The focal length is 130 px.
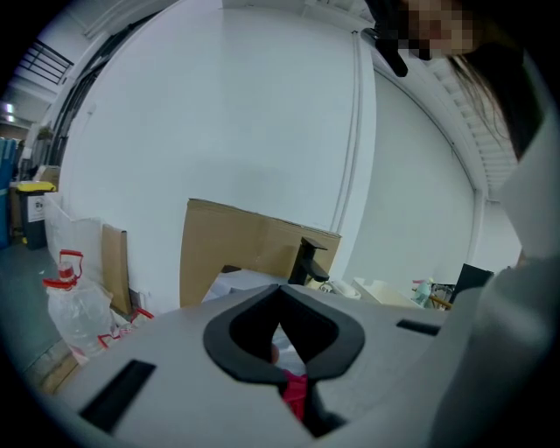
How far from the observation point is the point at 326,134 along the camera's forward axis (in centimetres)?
49.3

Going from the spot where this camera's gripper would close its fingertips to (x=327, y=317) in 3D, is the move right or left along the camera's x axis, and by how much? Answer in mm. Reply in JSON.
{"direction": "right", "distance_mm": 19}

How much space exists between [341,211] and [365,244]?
446mm

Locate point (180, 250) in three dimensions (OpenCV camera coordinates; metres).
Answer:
(-0.399, 0.120, 0.458)

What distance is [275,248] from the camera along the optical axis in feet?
1.568

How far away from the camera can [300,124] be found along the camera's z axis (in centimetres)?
47.6

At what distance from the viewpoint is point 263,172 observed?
48.0 cm

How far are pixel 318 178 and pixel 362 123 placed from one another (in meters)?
0.367

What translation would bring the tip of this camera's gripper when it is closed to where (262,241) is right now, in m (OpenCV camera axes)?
(-0.065, 0.019, 0.363)

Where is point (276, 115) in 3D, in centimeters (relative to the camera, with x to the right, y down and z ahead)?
(-1.1, -44.2, 45.9)

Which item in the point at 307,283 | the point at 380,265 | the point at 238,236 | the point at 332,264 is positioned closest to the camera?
the point at 307,283

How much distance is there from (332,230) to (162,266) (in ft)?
2.513

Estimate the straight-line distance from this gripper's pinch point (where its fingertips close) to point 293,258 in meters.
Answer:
0.389

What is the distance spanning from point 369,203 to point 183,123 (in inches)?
42.84

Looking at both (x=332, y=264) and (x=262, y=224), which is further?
(x=332, y=264)

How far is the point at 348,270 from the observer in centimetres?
77.9

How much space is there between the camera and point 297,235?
48.2 cm

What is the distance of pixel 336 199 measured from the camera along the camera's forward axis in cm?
52.5

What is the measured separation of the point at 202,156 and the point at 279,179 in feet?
1.047

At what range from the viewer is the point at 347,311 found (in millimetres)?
61

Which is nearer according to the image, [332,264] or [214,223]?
[214,223]

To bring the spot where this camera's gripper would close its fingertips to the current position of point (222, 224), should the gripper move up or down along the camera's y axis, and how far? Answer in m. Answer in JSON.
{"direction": "up", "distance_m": 0.042}

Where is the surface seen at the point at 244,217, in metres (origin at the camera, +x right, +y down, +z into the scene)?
(-0.123, -0.014, 0.463)

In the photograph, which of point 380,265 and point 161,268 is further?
point 380,265

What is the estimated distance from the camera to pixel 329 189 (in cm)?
51.7

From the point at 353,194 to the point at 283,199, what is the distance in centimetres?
29.5

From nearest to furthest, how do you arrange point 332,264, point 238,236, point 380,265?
point 238,236
point 332,264
point 380,265
